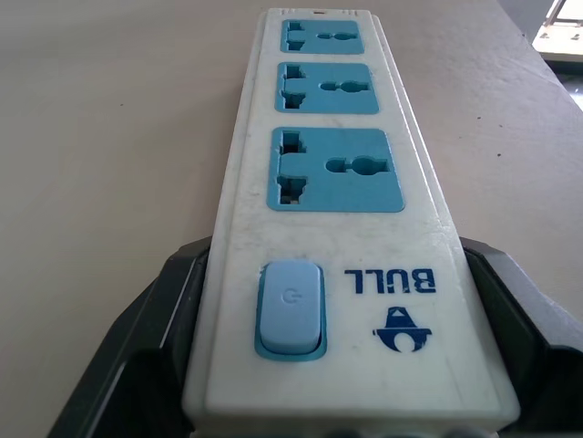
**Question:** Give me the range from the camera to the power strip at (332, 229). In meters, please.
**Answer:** 0.083

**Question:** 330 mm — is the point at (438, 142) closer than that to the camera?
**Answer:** yep

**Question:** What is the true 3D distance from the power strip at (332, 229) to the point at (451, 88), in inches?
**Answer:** 5.5

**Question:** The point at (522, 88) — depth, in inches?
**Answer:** 7.2

